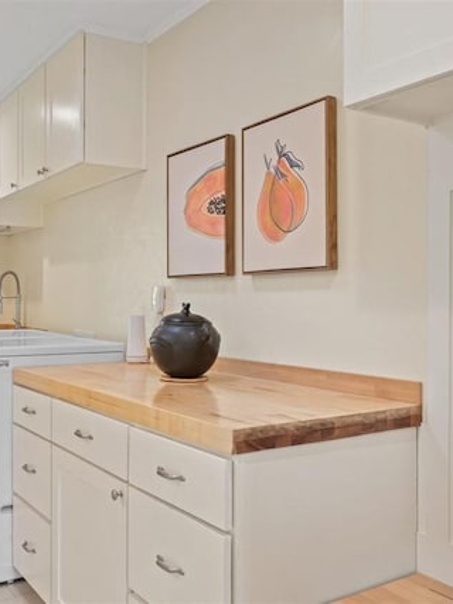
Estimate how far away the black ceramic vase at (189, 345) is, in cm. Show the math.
Edge pixels: (210, 320), (163, 374)
Actual size ≈ 23.6 cm
Apparent size = √((210 − 163)² + (374 − 320)²) = 72 px
Focal length ≈ 640 px
Distance = focal length × actual size / apparent size = 640 × 23.6 / 72 = 209.8 cm
